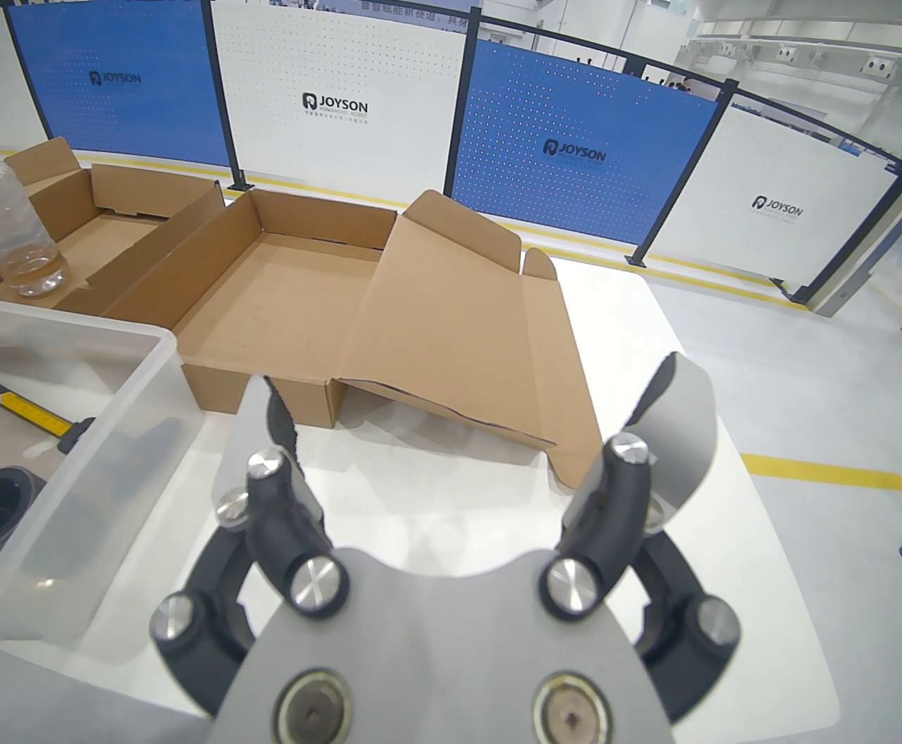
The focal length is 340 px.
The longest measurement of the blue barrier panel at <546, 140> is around 54 inches.
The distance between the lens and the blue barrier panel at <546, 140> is 79 inches.
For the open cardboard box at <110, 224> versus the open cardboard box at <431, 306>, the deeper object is the open cardboard box at <110, 224>.
